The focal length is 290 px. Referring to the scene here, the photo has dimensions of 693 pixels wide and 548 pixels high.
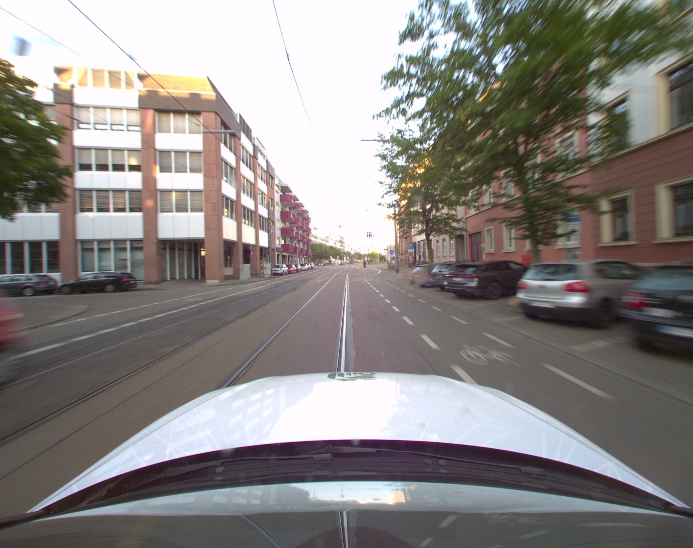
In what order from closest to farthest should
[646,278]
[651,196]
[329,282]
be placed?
[646,278] < [651,196] < [329,282]

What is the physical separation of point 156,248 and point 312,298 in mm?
18804

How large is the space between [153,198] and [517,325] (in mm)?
27371

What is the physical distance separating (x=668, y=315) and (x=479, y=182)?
245 inches

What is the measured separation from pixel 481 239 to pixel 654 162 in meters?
13.6

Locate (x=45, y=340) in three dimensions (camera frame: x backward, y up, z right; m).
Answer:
(-4.48, -0.98, -4.53)

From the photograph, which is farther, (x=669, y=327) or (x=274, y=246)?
(x=274, y=246)

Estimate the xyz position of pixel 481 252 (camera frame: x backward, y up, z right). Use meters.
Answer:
(-23.42, 1.73, 10.81)

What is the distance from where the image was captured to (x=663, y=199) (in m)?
9.64

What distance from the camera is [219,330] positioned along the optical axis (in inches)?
273

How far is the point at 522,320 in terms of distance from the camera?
7373 mm

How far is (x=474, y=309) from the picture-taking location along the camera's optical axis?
9310 millimetres

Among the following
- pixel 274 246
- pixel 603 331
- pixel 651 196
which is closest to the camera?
pixel 603 331

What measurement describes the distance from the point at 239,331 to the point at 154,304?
8423 mm

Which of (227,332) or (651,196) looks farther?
(651,196)

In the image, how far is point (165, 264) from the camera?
103 ft

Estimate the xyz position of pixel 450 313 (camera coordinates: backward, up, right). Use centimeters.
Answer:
(-871, -114, 307)

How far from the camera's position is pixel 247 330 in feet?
22.1

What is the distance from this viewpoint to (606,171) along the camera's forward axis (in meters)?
11.6

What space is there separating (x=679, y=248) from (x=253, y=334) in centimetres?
1299

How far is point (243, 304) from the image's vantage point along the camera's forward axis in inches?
444

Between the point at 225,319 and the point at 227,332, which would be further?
the point at 225,319

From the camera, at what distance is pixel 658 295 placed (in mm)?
4252
